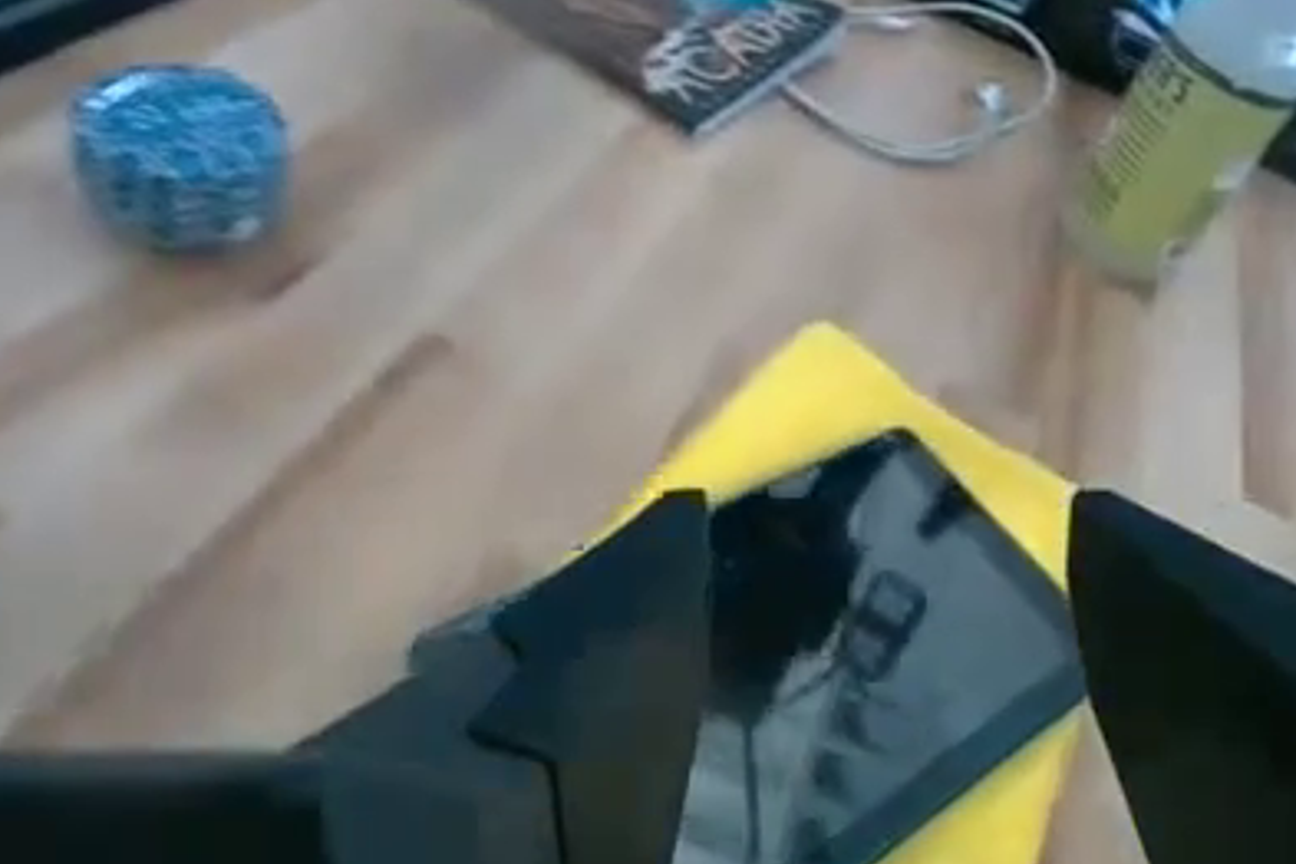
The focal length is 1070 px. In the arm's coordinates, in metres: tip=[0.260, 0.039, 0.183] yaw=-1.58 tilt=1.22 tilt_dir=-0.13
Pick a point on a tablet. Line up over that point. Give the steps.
Tablet: pixel (862, 648)
Going straight down, the gripper lands: below the image
Error right in the image ≈ 0.062 m
Error up in the image ≈ 0.110 m
Image right, in the arm's axes = (cos(yaw), sin(yaw)) = (cos(-1.58), sin(-1.58)) = (-0.009, -1.000)
Image up, in the arm's axes = (-sin(yaw), cos(yaw)) = (1.000, -0.009)
Move = error right × image right + error up × image up = 0.062 × (-0.009, -1.000) + 0.110 × (1.000, -0.009) = (0.109, -0.063) m
Goal = tip + move = (0.260, 0.039) + (0.109, -0.063) = (0.369, -0.024) m
Length of the move = √(0.109² + (-0.063)²) = 0.126 m
Lined up already (within 0.02 m)? 0.126 ≥ 0.02, so no
